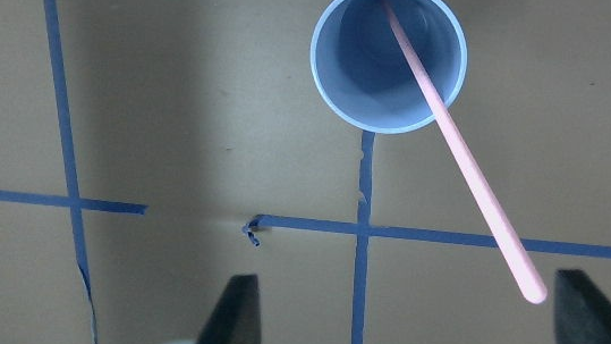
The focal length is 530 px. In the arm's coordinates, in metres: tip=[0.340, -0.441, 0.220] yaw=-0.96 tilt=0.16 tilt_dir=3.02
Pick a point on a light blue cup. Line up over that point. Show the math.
Light blue cup: pixel (361, 73)
Going straight down, the gripper lands at: (414, 104)
Gap right in the image ≈ -0.034 m
Gap up in the image ≈ 0.031 m
Image right, in the arm's axes = (cos(yaw), sin(yaw)) = (cos(-0.96), sin(-0.96)) = (0.574, -0.819)
Image up, in the arm's axes = (-sin(yaw), cos(yaw)) = (0.819, 0.574)
Move = gap right × image right + gap up × image up = -0.034 × (0.574, -0.819) + 0.031 × (0.819, 0.574) = (0.006, 0.046) m
Goal = tip + move = (0.340, -0.441) + (0.006, 0.046) = (0.346, -0.395) m
Length of the move = √(0.006² + 0.046²) = 0.046 m
Lined up before the move (within 0.02 m)? 0.046 ≥ 0.02, so no
